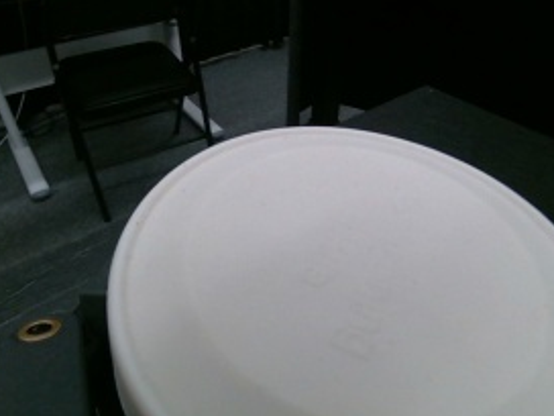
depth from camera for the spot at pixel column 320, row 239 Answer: 0.08 meters
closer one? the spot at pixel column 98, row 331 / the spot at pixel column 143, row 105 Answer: the spot at pixel column 98, row 331
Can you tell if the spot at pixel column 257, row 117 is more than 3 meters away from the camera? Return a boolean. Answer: false
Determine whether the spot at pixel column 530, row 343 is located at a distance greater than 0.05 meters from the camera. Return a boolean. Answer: true
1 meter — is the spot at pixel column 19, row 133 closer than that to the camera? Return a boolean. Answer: false
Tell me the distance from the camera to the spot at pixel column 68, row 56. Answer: 1.64 meters
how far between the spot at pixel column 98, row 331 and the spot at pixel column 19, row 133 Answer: 2.04 meters
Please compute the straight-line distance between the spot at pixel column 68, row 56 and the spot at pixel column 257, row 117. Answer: 0.83 meters
